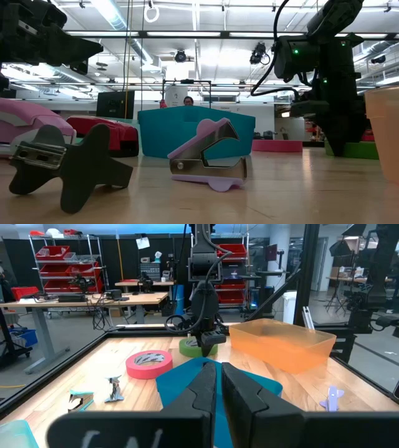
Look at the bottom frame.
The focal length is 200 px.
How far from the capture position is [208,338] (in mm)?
473

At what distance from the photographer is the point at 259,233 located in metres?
3.721

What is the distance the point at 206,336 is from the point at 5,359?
3115 mm

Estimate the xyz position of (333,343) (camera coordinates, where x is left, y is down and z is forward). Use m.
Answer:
(-0.353, 0.014, 0.535)

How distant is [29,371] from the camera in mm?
2217

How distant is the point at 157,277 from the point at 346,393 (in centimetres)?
447.1

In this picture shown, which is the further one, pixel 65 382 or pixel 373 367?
pixel 373 367

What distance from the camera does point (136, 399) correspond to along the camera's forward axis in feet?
1.313

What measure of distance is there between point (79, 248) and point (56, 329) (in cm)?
179.6

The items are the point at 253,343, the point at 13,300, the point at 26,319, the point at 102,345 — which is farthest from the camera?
the point at 26,319

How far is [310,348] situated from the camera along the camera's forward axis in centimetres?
47.7

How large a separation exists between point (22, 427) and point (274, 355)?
0.495 meters

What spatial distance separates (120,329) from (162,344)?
0.809ft

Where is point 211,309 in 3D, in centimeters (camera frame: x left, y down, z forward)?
(-2.4, -6.4, 45.6)

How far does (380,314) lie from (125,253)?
14.903 ft

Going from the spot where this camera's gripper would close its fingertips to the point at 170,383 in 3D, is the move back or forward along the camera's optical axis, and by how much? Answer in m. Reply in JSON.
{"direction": "forward", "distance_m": 0.255}

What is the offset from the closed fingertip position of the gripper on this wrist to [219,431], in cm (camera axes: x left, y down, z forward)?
(-1.5, 10.7, 16.0)

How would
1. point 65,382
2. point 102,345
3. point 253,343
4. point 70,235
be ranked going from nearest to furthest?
point 65,382 → point 253,343 → point 102,345 → point 70,235

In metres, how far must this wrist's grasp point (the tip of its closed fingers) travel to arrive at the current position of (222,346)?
0.558

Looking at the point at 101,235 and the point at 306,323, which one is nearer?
the point at 306,323

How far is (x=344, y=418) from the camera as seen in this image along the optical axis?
35 millimetres

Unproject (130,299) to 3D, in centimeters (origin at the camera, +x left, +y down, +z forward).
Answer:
(72.3, -39.6, 206.6)

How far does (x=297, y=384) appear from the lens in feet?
1.455

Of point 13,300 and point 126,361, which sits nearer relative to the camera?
point 126,361

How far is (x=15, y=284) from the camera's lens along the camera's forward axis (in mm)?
4246

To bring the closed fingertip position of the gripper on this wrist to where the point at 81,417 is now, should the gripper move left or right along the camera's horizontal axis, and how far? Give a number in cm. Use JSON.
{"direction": "left", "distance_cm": 3.2}

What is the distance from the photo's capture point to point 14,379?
6.984ft
